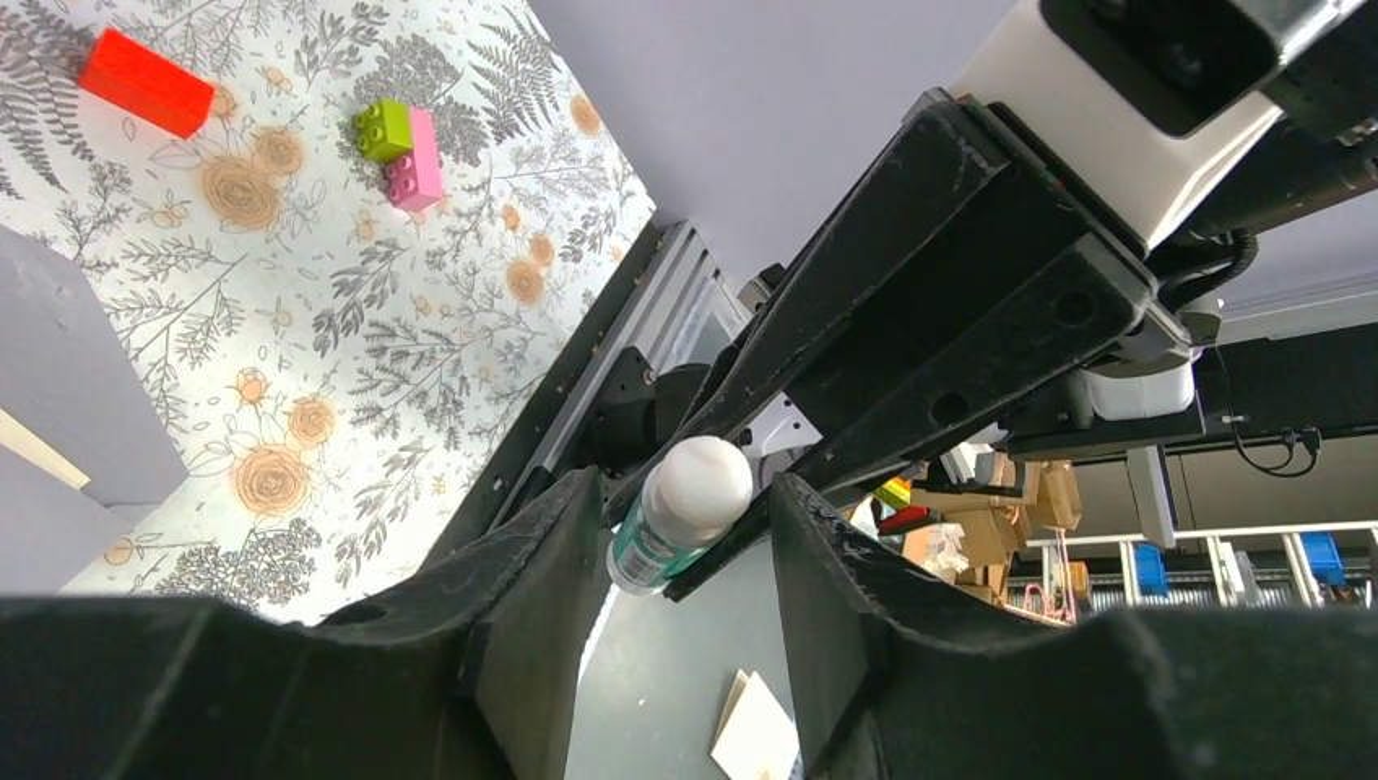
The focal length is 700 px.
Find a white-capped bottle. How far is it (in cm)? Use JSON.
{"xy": [691, 502], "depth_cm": 12.7}
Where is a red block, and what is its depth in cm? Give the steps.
Position in the image: (130, 77)
Endpoints: (135, 113), (162, 58)
Apparent span = √((162 − 135)² + (113 − 58)²) = 61 px
Real span ≈ 3.3 cm
Depth = focal length × real span / apparent span = 700 × 3.3 / 61 = 37.9 cm
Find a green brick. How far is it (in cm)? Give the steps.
Position in the image: (385, 121)
Endpoints: (379, 102), (387, 163)
Apparent span = √((387 − 379)² + (163 − 102)²) = 62 px
Real span ≈ 3.9 cm
Depth = focal length × real span / apparent span = 700 × 3.9 / 62 = 44.0 cm
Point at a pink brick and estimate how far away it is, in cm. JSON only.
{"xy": [413, 174], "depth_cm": 48.2}
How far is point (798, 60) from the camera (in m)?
0.658
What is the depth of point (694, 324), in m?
0.785
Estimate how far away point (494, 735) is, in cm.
6.7
